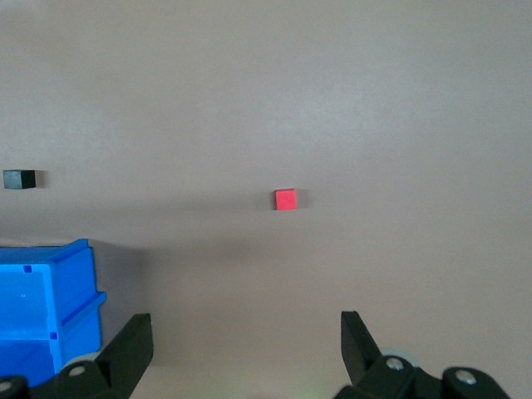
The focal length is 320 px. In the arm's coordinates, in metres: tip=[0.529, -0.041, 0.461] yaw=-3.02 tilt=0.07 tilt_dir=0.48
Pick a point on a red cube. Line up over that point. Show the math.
Red cube: at (285, 197)
Where the gripper would land: (275, 200)
Error right in the picture ~ 0.020 m
Error up in the picture ~ 0.005 m
Picture right, in the arm's axes = (cos(yaw), sin(yaw)) = (cos(-3.02), sin(-3.02)) = (-0.993, -0.121)
Picture up, in the arm's axes = (-sin(yaw), cos(yaw)) = (0.121, -0.993)
Move = error right * picture right + error up * picture up = 0.020 * (-0.993, -0.121) + 0.005 * (0.121, -0.993) = (-0.019, -0.007) m
New position = tip + move = (0.529, -0.041) + (-0.019, -0.007) = (0.510, -0.048) m
Distance to move = sqrt((-0.019)**2 + (-0.007)**2) = 0.02025 m
Already lined up (within 0.02 m)? 0.02025 >= 0.02, so no
